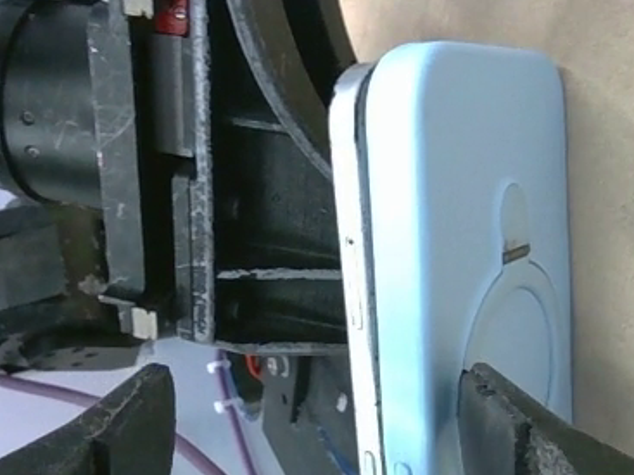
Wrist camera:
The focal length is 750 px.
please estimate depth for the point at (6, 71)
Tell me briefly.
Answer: That's 19.3 centimetres.
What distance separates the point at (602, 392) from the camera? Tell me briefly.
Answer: Somewhere near 19.0 centimetres.
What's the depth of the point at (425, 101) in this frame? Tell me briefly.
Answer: Somewhere near 13.6 centimetres.
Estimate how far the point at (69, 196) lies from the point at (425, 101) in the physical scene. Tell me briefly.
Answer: They're about 11.0 centimetres apart.
